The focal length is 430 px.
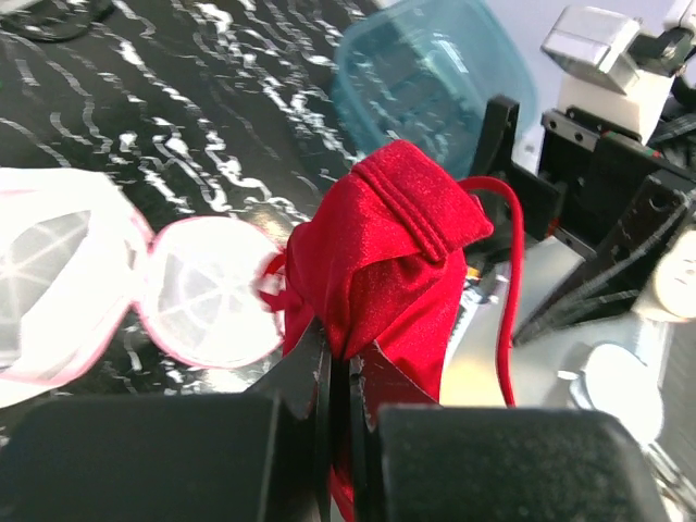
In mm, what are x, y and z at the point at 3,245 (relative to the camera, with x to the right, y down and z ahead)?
(-293, -17, 355)

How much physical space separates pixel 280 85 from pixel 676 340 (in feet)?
3.163

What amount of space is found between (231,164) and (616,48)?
1.270ft

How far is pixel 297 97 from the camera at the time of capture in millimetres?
550

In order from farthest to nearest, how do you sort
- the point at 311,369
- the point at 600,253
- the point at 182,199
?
1. the point at 182,199
2. the point at 600,253
3. the point at 311,369

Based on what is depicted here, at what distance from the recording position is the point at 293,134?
53.5cm

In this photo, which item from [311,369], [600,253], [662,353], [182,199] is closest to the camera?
[311,369]

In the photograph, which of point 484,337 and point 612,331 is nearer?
point 484,337

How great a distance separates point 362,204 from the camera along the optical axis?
11.6 cm

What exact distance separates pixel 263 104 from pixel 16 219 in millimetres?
291

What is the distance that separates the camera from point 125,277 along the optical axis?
14.92 inches

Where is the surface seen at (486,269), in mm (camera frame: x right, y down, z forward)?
(209, 6, 648)

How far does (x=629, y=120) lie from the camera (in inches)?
9.07

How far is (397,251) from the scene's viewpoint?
11.3 centimetres

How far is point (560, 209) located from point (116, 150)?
0.412 m

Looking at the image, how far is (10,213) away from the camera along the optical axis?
340 mm

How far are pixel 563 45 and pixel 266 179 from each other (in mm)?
355

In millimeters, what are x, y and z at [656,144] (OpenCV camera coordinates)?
(192, -76, 262)

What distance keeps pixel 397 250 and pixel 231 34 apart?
522 mm

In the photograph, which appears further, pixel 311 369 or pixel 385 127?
pixel 385 127

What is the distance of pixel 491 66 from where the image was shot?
2.315 ft

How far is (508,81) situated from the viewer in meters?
0.702
